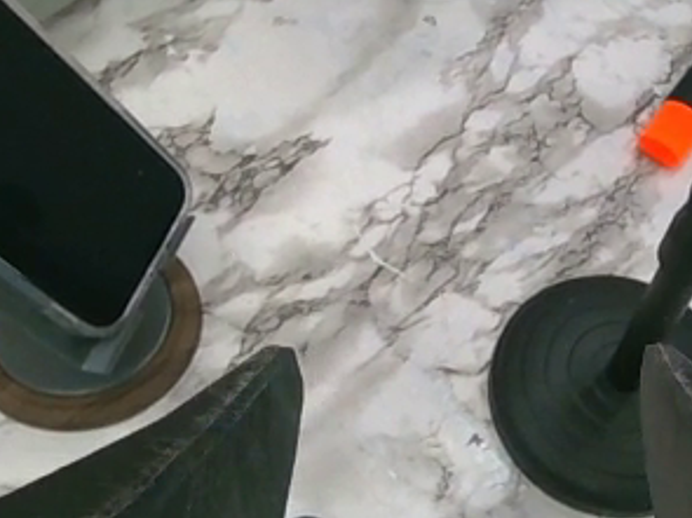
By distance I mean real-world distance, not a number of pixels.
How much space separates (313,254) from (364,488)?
0.11 metres

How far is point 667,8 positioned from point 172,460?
507 millimetres

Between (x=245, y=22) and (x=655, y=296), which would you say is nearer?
(x=655, y=296)

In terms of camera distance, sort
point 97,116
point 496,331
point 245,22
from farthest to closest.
point 245,22 → point 496,331 → point 97,116

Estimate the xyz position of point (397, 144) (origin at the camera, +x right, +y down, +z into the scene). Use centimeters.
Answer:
(2.7, -5.8, 46.8)

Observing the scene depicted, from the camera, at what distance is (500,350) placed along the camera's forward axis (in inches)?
15.89

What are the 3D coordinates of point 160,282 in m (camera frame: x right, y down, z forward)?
(-0.077, 0.010, 0.414)

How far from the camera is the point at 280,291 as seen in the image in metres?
0.42

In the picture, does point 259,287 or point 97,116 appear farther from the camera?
point 259,287

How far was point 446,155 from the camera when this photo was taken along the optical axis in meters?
0.47

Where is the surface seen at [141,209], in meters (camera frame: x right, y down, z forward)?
(-0.073, -0.018, 0.355)

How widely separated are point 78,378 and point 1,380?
0.101ft

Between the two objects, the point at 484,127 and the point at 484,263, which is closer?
the point at 484,263

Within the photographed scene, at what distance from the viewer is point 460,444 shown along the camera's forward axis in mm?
390

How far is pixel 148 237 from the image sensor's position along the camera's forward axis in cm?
35.7

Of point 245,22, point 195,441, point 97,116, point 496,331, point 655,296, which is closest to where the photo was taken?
point 195,441

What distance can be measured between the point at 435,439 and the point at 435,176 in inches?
5.37

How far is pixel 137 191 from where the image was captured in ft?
1.16

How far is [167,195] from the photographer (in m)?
0.36

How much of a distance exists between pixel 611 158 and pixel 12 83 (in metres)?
0.29

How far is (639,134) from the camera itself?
47.9cm

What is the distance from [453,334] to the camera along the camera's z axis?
41.5 cm

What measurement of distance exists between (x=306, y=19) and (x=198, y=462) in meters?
0.43
